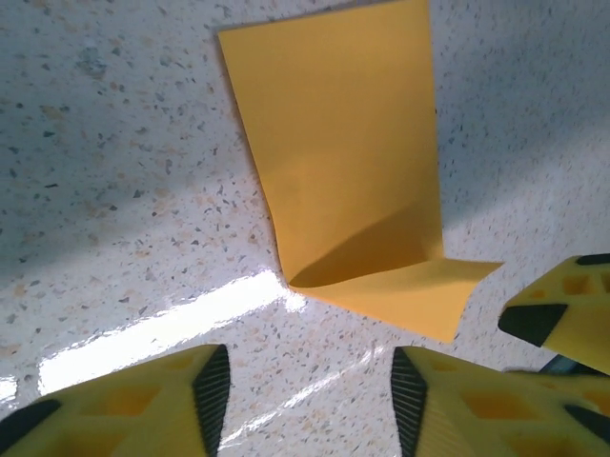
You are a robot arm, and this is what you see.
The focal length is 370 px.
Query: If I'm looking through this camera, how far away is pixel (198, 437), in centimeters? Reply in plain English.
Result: Depth: 7.7 cm.
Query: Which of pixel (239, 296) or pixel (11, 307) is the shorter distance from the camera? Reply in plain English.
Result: Pixel (11, 307), by the look of it.
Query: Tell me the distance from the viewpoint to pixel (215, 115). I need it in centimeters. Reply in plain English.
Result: 13.1 cm or so.
